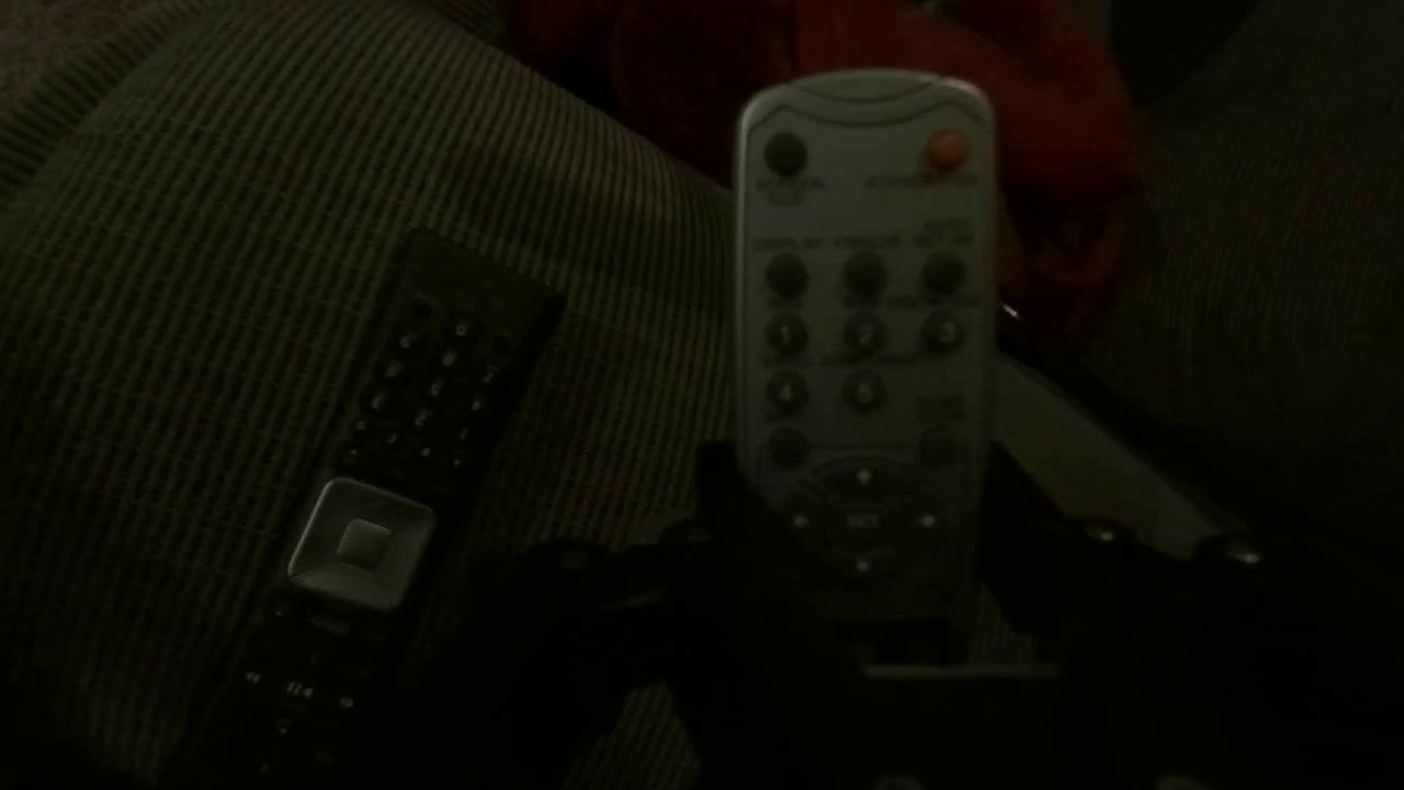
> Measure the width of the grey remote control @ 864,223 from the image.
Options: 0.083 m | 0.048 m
0.048 m
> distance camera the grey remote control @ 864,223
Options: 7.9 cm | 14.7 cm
14.7 cm
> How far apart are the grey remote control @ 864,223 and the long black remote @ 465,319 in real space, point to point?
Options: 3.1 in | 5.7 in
5.7 in
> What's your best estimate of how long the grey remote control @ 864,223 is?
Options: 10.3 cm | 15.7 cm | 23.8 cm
10.3 cm
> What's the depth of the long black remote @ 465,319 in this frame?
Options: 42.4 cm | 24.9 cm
24.9 cm
